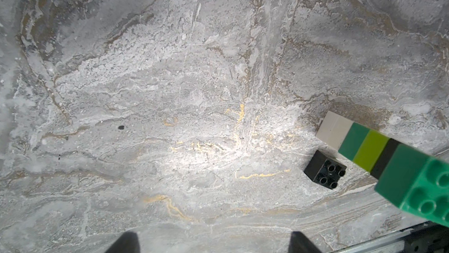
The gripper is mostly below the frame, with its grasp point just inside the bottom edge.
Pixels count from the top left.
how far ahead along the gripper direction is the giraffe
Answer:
Approximately 76 mm.
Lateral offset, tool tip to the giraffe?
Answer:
My estimate is 124 mm right.
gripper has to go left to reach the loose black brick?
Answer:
No
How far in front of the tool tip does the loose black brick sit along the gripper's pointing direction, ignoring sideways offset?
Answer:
Still 132 mm.
